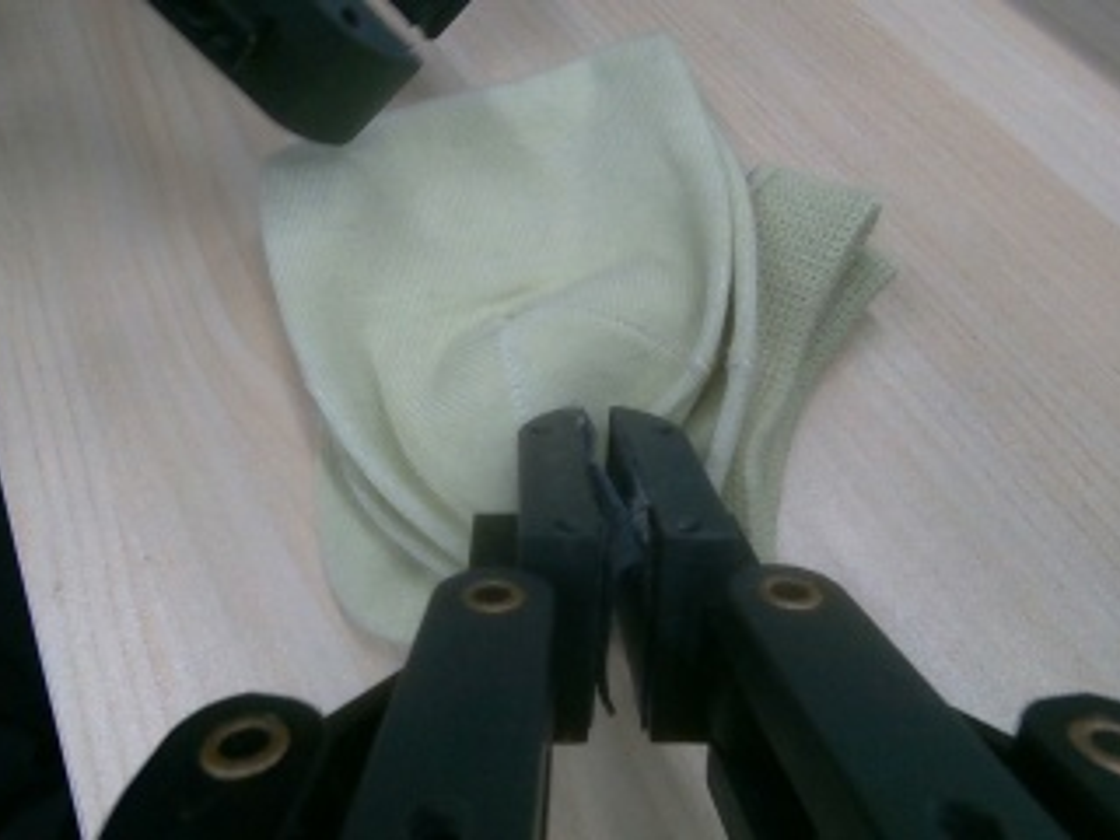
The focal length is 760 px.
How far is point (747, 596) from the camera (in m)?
0.066
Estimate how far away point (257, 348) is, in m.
0.141
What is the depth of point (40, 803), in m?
0.194
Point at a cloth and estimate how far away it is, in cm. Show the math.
Pixel: (523, 271)
Edge pixels: (316, 401), (863, 237)
Size in the image = sqrt((863 - 316)^2 + (401 - 237)^2) = 571 px
Physical size ≈ 8.0 cm
Distance = focal length * physical size / size in the image = 760 * 8.0 / 571 = 10.6 cm
